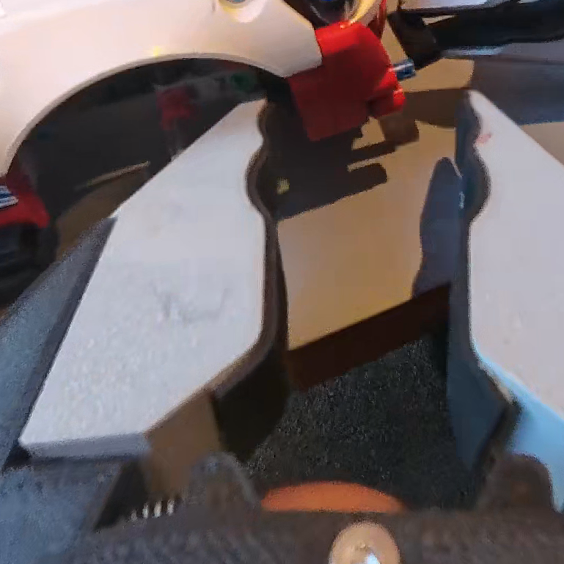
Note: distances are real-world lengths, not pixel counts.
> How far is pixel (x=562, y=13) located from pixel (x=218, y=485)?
approximately 0.14 metres
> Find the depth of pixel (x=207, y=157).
approximately 0.11 metres
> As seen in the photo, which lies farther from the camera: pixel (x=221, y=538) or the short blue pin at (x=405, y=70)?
the short blue pin at (x=405, y=70)
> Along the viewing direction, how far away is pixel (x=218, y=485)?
approximately 0.07 metres
